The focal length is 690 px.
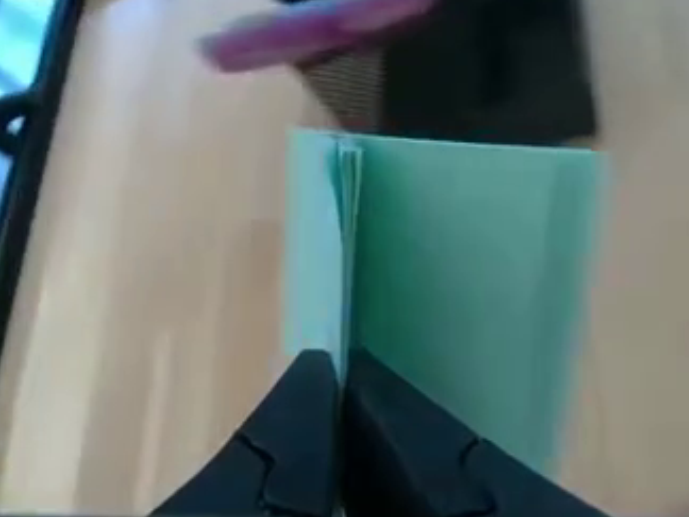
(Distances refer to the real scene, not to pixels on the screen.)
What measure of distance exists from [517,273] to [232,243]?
29.6 cm

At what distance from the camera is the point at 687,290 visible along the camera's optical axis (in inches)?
10.89

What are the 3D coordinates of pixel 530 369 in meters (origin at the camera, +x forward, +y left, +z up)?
(0.116, -0.030, -0.018)

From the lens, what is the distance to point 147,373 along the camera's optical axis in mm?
382

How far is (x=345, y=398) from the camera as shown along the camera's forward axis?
0.089 metres

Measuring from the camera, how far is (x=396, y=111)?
333 millimetres

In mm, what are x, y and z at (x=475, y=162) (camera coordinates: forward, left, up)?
(115, -21, 15)

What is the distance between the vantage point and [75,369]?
410 millimetres

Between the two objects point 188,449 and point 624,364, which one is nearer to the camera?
point 624,364

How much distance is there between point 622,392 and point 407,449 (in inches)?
8.74

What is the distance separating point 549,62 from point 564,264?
0.779ft

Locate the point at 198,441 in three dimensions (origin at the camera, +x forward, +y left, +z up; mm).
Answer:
(346, 75, -94)

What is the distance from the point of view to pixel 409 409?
83 millimetres

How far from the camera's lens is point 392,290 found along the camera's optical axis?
0.117 m

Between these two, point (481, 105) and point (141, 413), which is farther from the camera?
point (141, 413)

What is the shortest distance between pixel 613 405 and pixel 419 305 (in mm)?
182

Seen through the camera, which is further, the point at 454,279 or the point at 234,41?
the point at 234,41

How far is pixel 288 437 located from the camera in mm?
74

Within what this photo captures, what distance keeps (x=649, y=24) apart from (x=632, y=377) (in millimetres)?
167

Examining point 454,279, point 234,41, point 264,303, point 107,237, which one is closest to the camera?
point 454,279

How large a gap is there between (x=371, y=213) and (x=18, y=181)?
47.5 centimetres

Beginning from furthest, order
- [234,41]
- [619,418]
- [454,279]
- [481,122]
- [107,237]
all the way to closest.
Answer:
[107,237] > [481,122] > [619,418] > [234,41] > [454,279]

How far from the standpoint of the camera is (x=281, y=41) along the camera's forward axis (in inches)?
9.12
